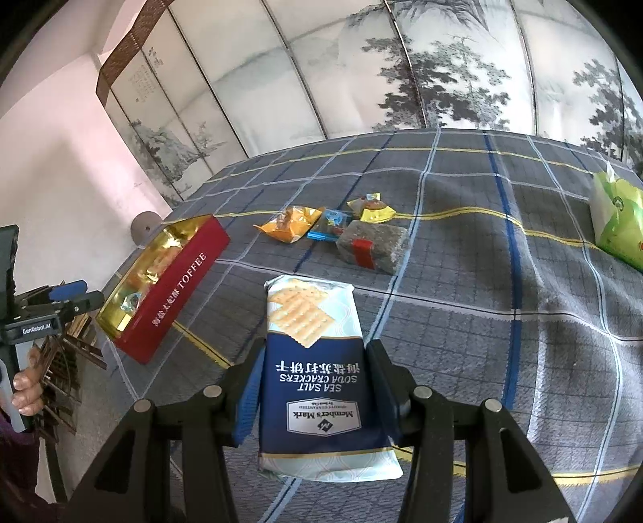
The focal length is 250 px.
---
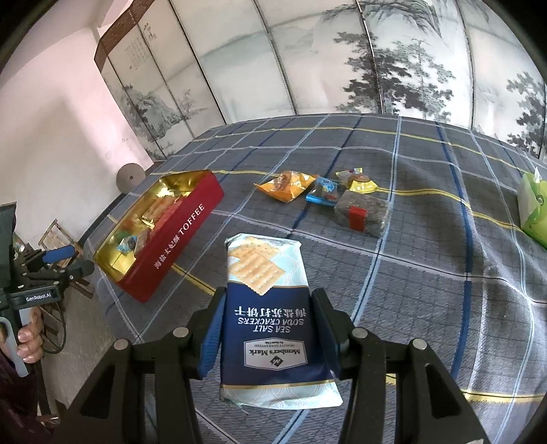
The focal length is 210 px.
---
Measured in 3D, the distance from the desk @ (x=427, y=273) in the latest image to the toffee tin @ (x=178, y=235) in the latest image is twelve inches.
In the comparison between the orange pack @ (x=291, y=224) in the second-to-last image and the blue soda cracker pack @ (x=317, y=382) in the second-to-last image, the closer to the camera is the blue soda cracker pack.
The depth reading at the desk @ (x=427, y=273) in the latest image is six inches.
